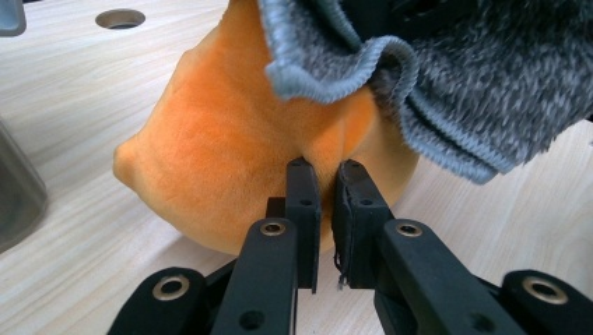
### Can you see whether the grey hem at (474, 84) or the spot at pixel (376, 182) is farther from the camera?
A. the grey hem at (474, 84) B. the spot at pixel (376, 182)
B

### In three-dimensional space, how far apart are the grey hem at (474, 84) and the spot at pixel (376, 182)?
A. 5.1 cm B. 2.5 cm C. 10.4 cm
A

### In this image, which is closer: the spot at pixel (132, 108) or the spot at pixel (396, 282)?
A. the spot at pixel (132, 108) B. the spot at pixel (396, 282)
B

### In terms of distance to the camera, which is greater: the spot at pixel (334, 137) or the spot at pixel (111, 155)?
A. the spot at pixel (334, 137) B. the spot at pixel (111, 155)
B

### In this picture, how far from the camera is the spot at pixel (372, 246)?
A. 5.3 cm B. 7.9 cm
B

### Can you estimate how far the spot at pixel (372, 246) is from the spot at pixel (334, 137)?
3.6 cm

